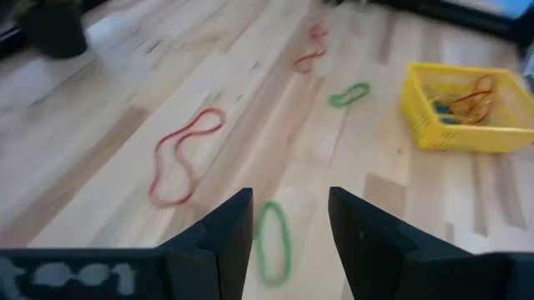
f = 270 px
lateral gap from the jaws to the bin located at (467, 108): right: 26.9 centimetres
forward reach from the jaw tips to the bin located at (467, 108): 28.1 centimetres
